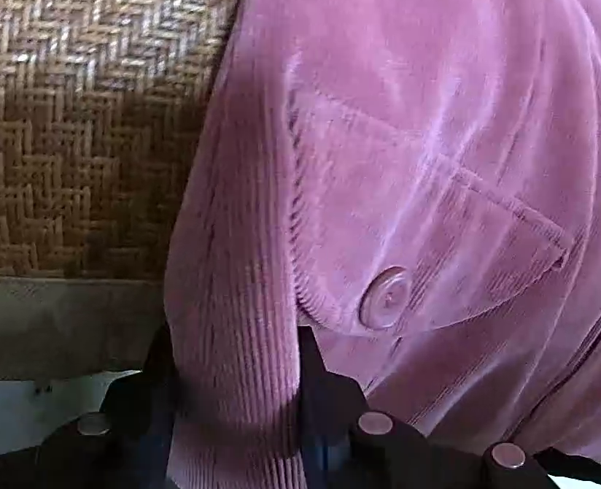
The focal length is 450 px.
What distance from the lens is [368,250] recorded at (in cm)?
11.1

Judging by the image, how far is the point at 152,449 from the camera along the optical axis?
0.233ft

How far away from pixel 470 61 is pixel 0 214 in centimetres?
12.8

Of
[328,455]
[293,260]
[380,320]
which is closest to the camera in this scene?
[328,455]

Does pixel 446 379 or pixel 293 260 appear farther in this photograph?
pixel 446 379

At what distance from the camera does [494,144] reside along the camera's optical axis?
0.125 meters

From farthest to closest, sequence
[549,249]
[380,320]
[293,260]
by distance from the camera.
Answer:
[549,249]
[380,320]
[293,260]

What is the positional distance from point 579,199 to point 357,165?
0.348 ft

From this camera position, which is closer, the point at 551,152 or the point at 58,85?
the point at 58,85

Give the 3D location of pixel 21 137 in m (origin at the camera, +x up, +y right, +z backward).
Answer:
(0.022, -0.057, -0.078)

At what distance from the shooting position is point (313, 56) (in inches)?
3.59

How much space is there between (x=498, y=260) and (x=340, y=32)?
8.7cm

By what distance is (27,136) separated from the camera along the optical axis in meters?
0.078

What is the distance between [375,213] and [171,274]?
0.050 metres

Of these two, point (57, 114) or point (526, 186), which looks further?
point (526, 186)

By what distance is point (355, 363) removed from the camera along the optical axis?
128 millimetres

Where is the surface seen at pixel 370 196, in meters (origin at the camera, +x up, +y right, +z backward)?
(0.011, 0.017, -0.106)

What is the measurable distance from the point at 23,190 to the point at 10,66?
1.07 inches

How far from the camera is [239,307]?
0.089 m

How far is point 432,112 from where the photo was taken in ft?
0.362

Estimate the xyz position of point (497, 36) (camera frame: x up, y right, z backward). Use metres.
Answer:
(0.064, 0.065, -0.122)

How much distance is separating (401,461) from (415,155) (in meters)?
0.072

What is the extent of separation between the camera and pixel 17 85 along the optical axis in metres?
0.074
